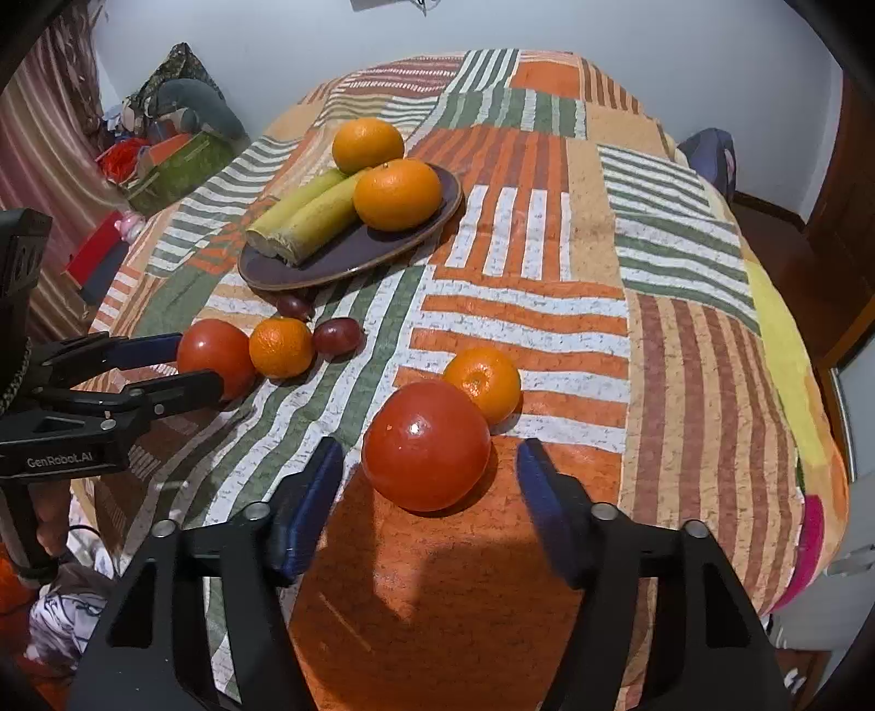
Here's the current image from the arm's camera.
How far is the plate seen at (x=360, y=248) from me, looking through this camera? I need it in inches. The range from the camera to the plate seen at (x=360, y=248) is 9 inches.
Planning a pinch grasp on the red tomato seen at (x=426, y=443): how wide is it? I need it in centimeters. The estimated width of the red tomato seen at (x=426, y=443) is 4 centimeters.
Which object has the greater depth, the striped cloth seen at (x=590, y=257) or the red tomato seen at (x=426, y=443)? Between the striped cloth seen at (x=590, y=257) and the red tomato seen at (x=426, y=443), the object deeper in the scene is the striped cloth.
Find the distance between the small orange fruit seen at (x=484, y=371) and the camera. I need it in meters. The estimated depth of the small orange fruit seen at (x=484, y=371) from the camera is 0.14 meters.
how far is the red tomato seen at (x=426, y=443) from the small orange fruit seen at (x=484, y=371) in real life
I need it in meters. distance from the small orange fruit seen at (x=484, y=371) to the red tomato seen at (x=426, y=443) is roughly 0.05 meters
